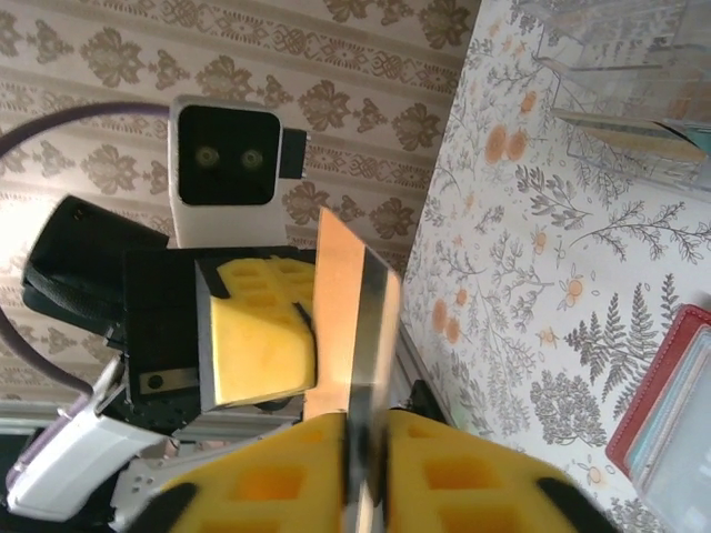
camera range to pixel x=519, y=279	37 cm.
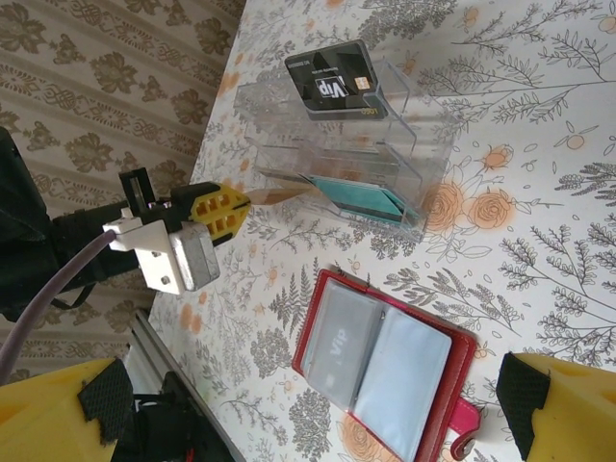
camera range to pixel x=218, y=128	64 cm.
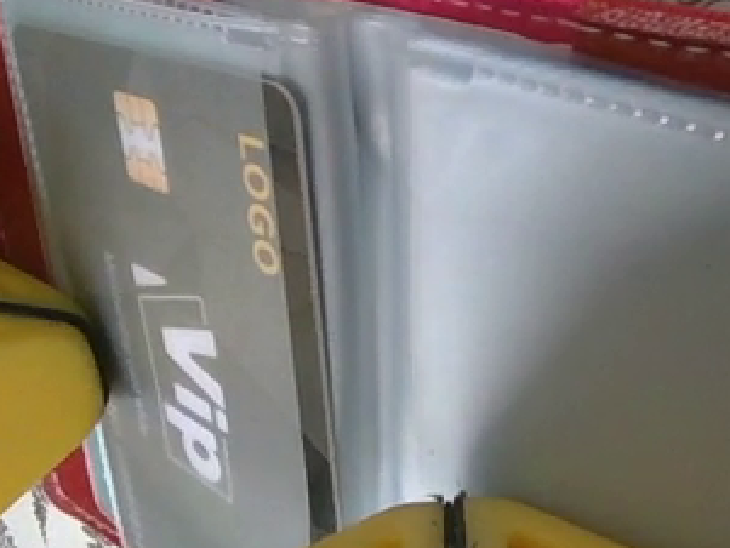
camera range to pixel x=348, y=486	11 cm.
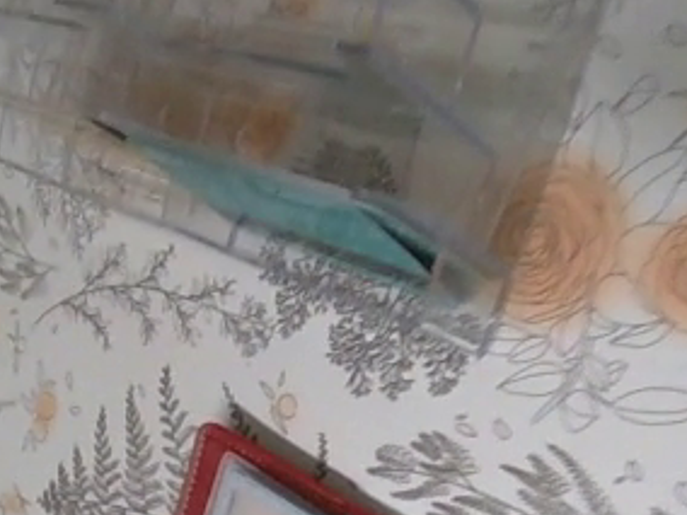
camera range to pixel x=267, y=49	30 cm.
